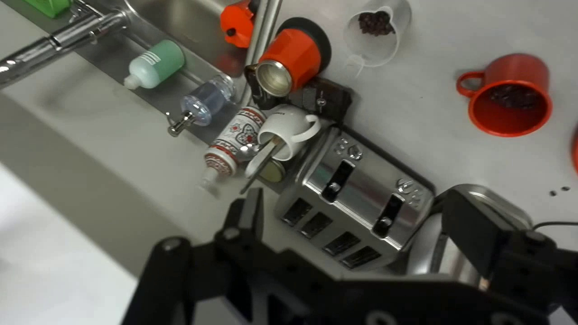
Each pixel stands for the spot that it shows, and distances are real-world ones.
The spot at (285, 37) from the spot at (483, 95), distance?

The straight-line distance between the spot at (285, 37) and the spot at (483, 95) is 336 mm.

The spot at (348, 147) from the spot at (437, 135), distance?

The straight-line distance between the spot at (348, 147) and the spot at (437, 135) is 173 mm.

The spot at (453, 192) from the spot at (199, 205), distance?

The straight-line distance between the spot at (453, 192) and the spot at (199, 205) is 729 mm.

The spot at (348, 147) and the spot at (453, 192): which of them is farther from the lens?

Between the spot at (453, 192) and the spot at (348, 147), the one that lies farther from the camera is the spot at (348, 147).

